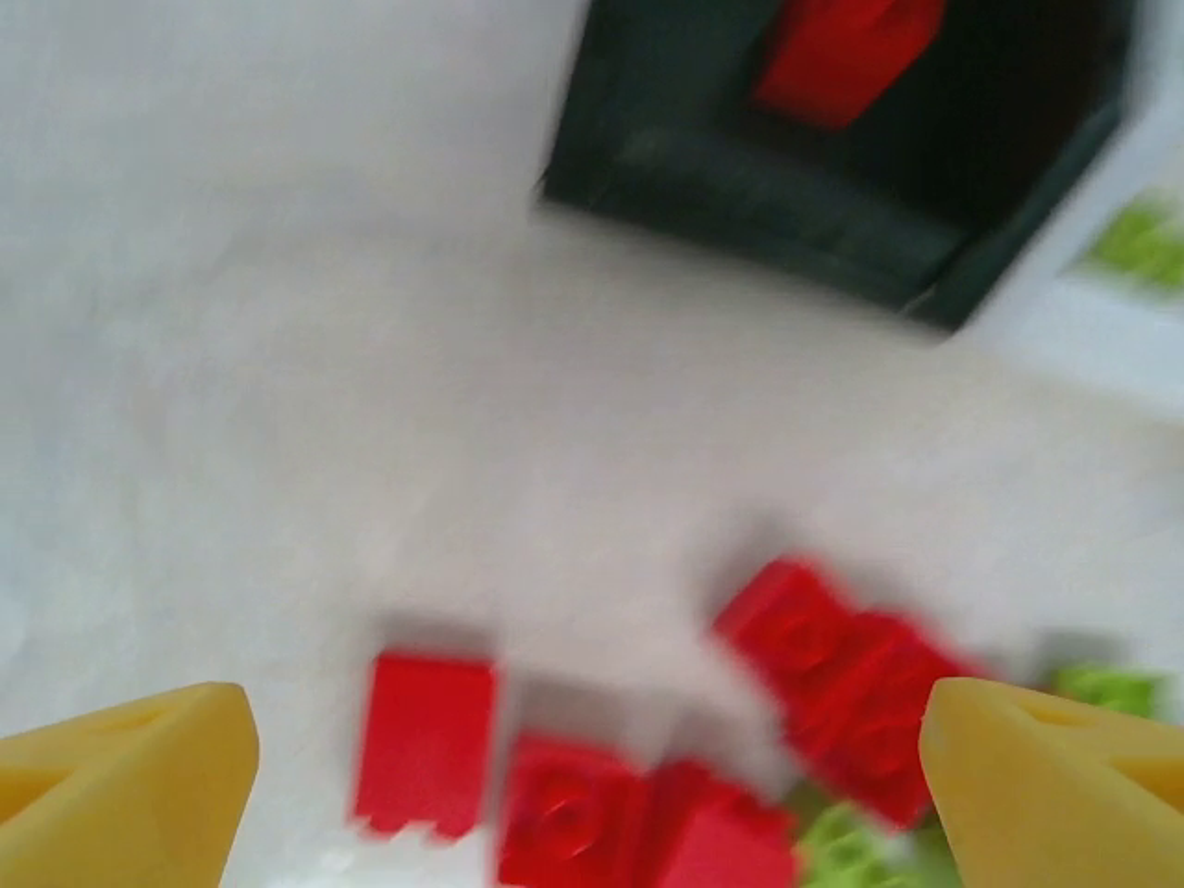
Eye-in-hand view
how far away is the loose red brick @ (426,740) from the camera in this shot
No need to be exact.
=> That's 17 cm.
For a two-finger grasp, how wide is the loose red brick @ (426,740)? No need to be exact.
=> I'd put it at 3 cm.
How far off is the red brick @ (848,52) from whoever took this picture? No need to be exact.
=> The camera is 19 cm from the red brick @ (848,52).
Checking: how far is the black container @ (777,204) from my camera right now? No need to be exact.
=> Somewhere near 18 cm.
